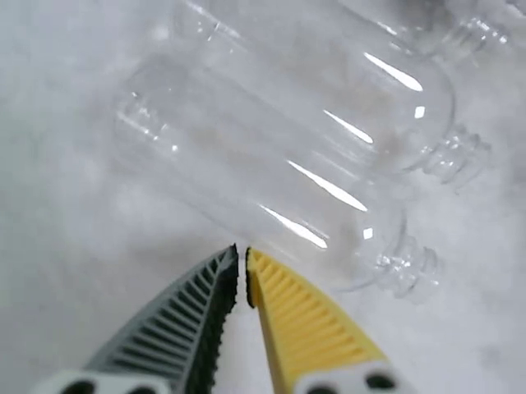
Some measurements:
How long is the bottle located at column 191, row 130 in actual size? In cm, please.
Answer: I make the bottle located at column 191, row 130 about 16.2 cm.
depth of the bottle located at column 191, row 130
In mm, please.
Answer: I'd estimate 165 mm.
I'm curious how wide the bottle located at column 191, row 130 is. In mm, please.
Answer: Best guess: 51 mm.
